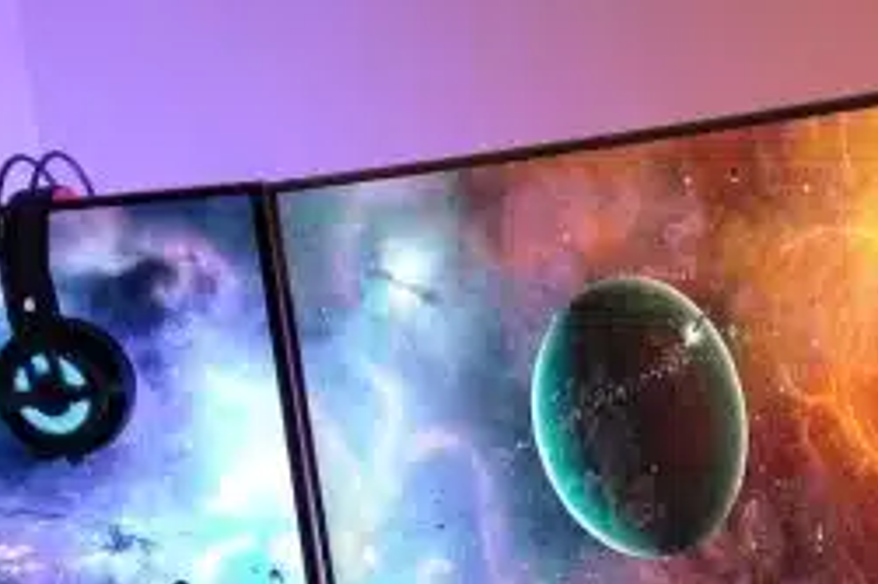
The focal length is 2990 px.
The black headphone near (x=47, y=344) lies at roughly 218.3 centimeters from the camera.
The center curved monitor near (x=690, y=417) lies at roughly 199.3 centimeters from the camera.
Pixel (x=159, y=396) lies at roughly 222.3 centimeters from the camera.
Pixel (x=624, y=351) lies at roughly 201.5 centimeters from the camera.
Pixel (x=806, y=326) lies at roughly 190.8 centimeters from the camera.
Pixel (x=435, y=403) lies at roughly 214.1 centimeters from the camera.
